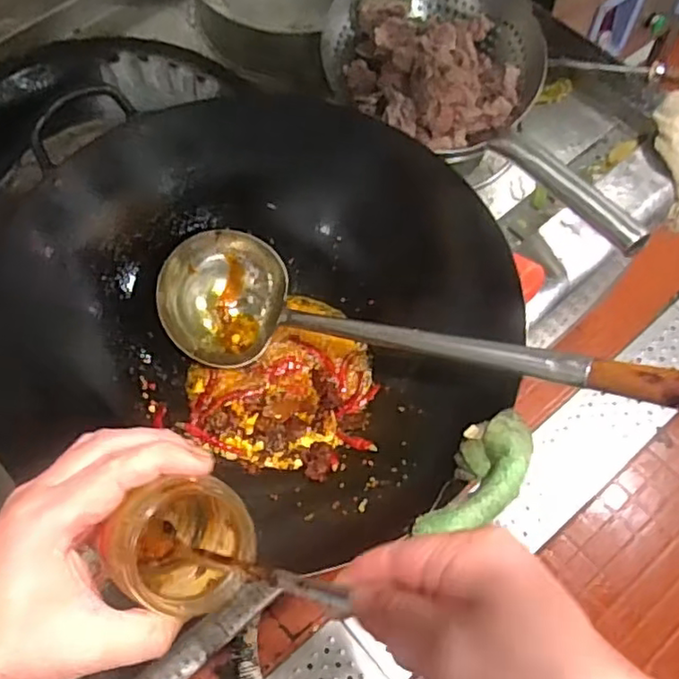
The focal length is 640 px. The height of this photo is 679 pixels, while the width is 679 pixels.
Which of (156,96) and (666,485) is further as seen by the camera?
(666,485)

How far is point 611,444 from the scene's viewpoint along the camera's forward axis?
5.087ft

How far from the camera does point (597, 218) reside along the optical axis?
0.694 metres

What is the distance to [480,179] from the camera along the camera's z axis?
89.4cm

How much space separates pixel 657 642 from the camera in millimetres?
1278

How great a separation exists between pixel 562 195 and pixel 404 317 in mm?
247

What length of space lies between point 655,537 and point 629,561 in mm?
93

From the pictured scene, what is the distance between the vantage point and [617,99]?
91.6cm

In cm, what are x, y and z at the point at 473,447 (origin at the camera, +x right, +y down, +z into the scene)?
(10.0, 8.1, 46.5)

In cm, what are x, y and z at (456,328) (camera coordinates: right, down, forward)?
(11.1, -0.9, 60.3)

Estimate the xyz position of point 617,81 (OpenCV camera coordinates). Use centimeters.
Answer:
(38.5, -35.3, 91.3)

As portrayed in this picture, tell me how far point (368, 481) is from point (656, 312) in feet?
4.764

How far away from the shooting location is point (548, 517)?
1434mm

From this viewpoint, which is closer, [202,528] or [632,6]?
[202,528]

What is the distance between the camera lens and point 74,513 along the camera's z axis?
0.273 m

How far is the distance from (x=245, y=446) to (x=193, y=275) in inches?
6.77

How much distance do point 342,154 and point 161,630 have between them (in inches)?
18.63

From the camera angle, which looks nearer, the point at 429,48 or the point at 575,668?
the point at 575,668

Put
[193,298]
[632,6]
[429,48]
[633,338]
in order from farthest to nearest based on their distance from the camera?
[633,338] → [632,6] → [429,48] → [193,298]

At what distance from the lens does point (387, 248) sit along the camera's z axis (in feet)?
2.096

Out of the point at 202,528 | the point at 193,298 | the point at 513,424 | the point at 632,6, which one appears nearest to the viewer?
the point at 202,528

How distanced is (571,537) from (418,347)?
109.8cm

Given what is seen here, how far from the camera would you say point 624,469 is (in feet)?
4.992
